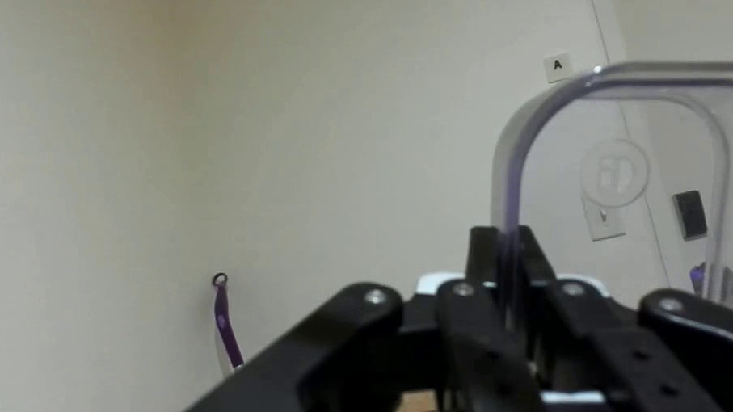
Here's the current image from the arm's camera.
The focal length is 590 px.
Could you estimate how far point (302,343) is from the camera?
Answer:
Somewhere near 0.109 metres.
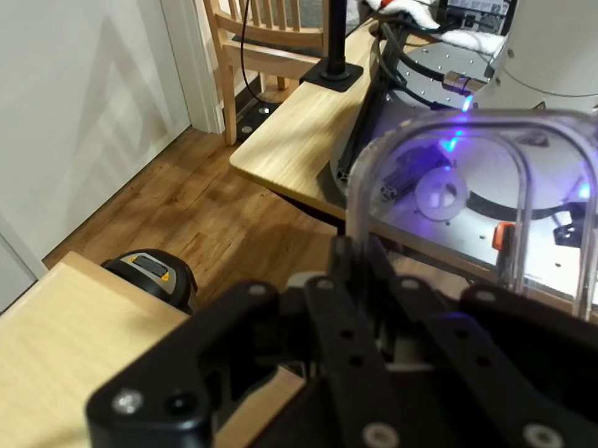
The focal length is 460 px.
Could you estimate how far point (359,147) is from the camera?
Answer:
Somewhere near 0.626 metres.
